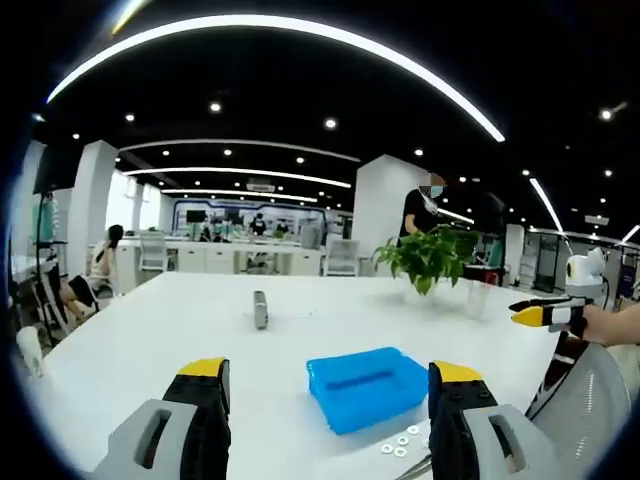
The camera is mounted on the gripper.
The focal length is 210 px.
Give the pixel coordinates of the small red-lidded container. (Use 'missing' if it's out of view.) missing
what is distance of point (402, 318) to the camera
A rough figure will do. 65 cm
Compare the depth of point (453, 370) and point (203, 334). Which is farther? point (203, 334)
